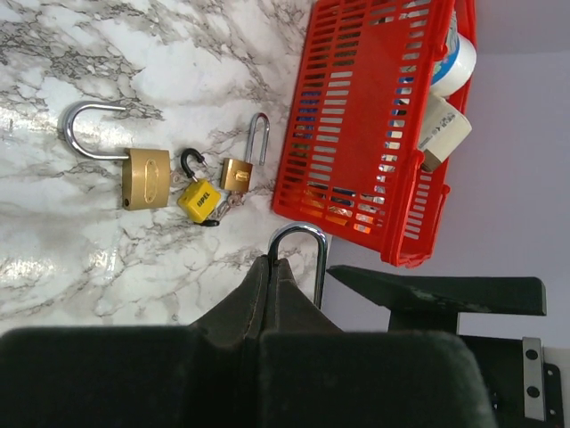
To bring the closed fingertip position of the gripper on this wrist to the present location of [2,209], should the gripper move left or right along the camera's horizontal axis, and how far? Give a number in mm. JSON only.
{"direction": "left", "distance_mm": 231}

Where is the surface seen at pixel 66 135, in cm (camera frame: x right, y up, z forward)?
(-20.0, 7.5, 31.2)

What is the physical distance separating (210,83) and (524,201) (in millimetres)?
654

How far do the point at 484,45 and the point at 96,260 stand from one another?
2.720ft

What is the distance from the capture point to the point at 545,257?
68.3 cm

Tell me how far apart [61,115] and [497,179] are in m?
0.775

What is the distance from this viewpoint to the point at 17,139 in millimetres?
286

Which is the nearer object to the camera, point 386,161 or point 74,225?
point 74,225

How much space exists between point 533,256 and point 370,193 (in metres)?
0.433

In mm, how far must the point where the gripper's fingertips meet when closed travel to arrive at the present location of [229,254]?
415

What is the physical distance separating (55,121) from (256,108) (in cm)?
29.3

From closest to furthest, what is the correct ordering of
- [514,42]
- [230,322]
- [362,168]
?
[230,322] < [362,168] < [514,42]

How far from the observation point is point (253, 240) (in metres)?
0.601

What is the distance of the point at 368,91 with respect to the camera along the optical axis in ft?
1.710

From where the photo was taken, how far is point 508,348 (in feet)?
0.689

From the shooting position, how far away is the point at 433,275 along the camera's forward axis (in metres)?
0.793

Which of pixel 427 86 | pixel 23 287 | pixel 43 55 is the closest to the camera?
pixel 43 55

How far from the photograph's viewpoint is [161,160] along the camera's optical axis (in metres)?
0.391

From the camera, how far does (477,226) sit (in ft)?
2.460

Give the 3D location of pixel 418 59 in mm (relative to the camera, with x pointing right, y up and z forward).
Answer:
(180, 218, 476)

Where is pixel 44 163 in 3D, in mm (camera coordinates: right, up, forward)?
(-216, 49, 307)

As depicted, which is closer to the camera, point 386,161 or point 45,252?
point 45,252

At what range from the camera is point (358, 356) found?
3.2 cm

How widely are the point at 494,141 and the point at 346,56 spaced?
409 millimetres

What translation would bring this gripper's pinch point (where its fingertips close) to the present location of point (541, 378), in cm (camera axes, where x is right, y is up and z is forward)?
(14.7, -7.0, 4.2)

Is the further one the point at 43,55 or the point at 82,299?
the point at 82,299

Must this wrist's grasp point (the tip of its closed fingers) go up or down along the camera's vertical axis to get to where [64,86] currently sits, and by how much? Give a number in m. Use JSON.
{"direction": "up", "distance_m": 0.136}
